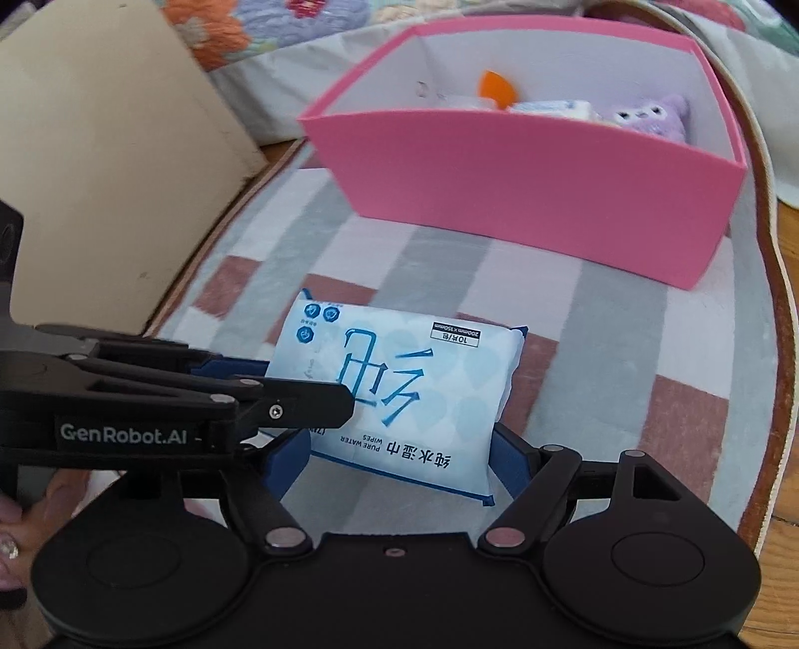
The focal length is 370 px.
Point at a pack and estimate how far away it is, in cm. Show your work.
Location: (400, 380)
Edges: (373, 472), (405, 312)
Span in pixels = sqrt((405 - 373)**2 + (472 - 312)**2) = 163 px
Actual span ~ 6.4 cm
Distance from the camera = focal length * actual span / span in pixels = 370 * 6.4 / 163 = 14.5 cm
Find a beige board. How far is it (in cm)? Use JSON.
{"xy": [100, 175], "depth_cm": 25.9}
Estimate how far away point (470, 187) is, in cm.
21.7
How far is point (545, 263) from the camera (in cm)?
23.4
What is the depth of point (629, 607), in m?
0.034
